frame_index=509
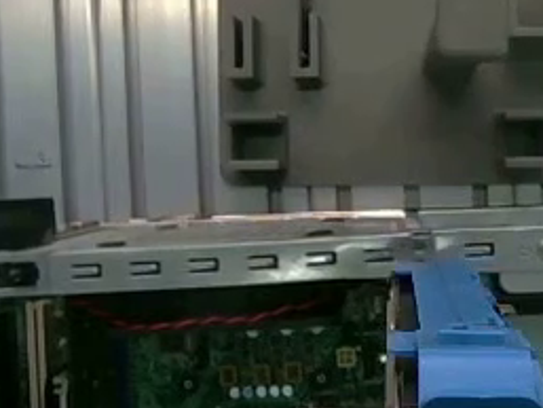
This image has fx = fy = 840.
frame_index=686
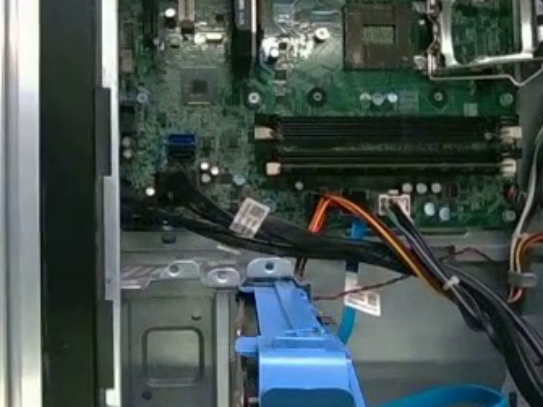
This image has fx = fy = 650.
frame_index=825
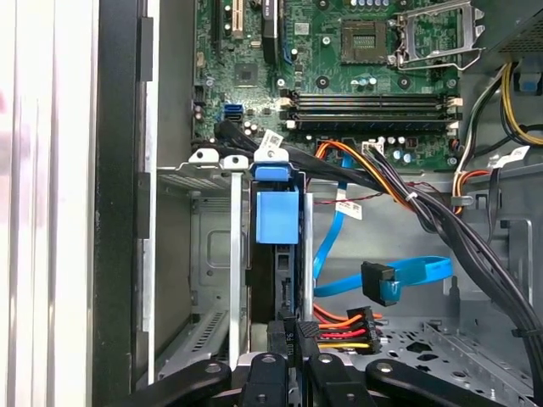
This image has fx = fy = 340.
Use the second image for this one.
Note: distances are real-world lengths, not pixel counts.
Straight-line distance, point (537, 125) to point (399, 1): twelve centimetres.
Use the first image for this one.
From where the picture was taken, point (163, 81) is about fifty centimetres away.
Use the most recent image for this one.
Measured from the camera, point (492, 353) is twenty-six centimetres away.
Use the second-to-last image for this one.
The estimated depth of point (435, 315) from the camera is forty-one centimetres.
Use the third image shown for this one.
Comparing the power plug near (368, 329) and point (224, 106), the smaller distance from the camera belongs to the power plug near (368, 329).
